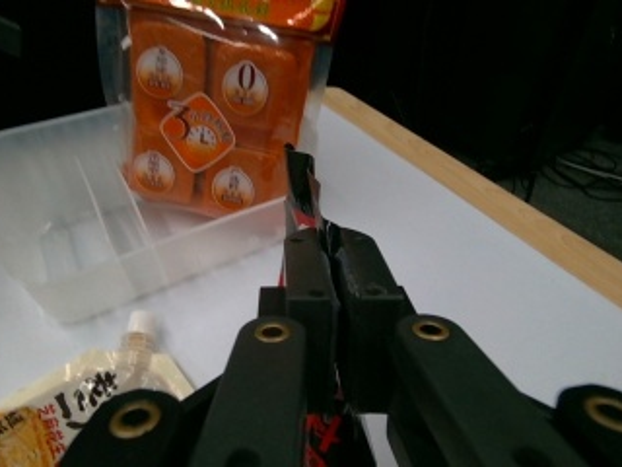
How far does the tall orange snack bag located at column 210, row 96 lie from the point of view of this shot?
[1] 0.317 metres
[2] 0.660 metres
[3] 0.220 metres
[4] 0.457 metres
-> [1]
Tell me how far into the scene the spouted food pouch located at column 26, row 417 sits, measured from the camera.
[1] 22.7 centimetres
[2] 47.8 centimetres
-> [1]
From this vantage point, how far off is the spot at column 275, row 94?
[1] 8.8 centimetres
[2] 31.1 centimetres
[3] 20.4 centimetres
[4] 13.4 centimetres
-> [2]
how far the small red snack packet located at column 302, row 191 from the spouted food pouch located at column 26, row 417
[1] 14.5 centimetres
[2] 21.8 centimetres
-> [2]
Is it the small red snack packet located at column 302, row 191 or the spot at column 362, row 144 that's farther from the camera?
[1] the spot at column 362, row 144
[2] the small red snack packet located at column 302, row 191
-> [1]
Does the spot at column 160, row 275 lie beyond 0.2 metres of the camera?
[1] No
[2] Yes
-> [2]
